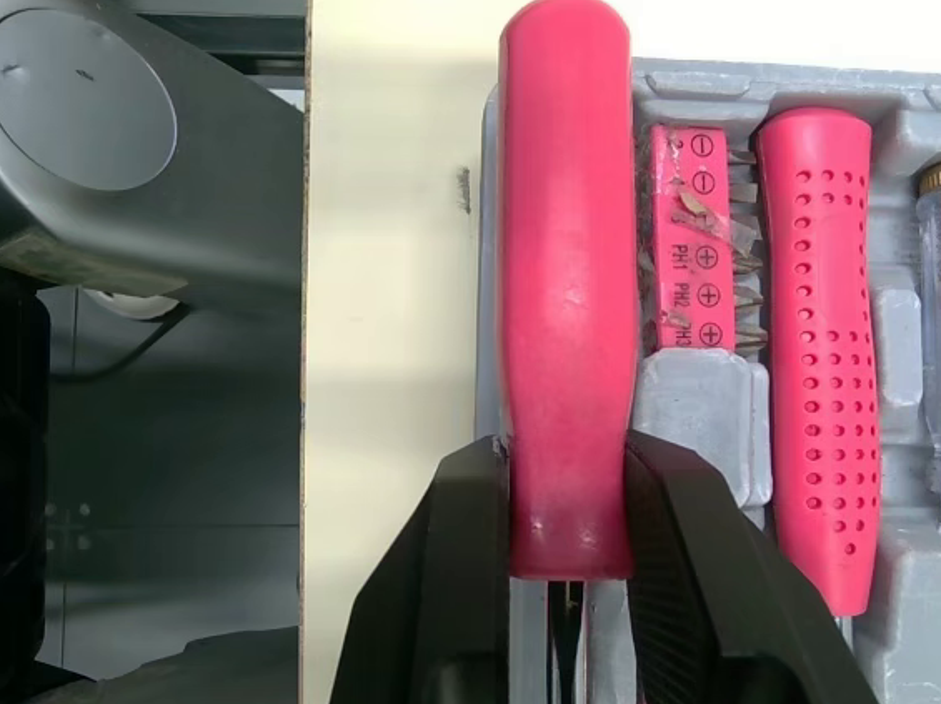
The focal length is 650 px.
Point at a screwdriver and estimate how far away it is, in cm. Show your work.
Position in the image: (567, 190)
Edges: (503, 391), (632, 391)
Size in pixels = 632 - 503 = 129 px
True size ≈ 1.8 cm
Distance = focal length × true size / size in pixels = 650 × 1.8 / 129 = 9.1 cm
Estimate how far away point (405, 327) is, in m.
0.143
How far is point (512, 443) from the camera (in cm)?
8.9
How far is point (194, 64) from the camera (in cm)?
22.9
